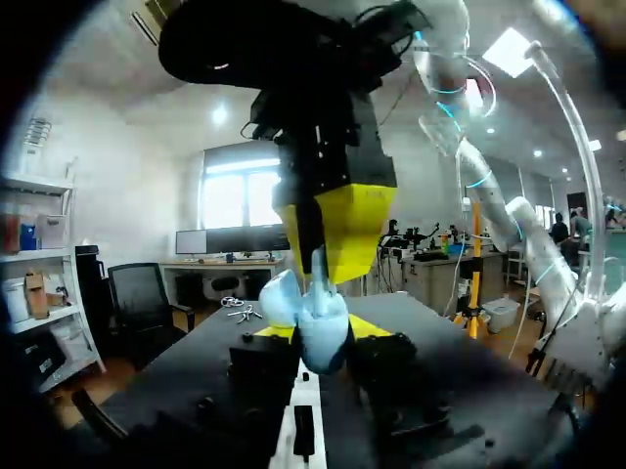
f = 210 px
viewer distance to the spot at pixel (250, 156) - 9 ft
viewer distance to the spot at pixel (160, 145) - 7 ft
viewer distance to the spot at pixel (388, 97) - 6 ft
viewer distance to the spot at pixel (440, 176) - 9 ft
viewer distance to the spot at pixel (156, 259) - 7 ft
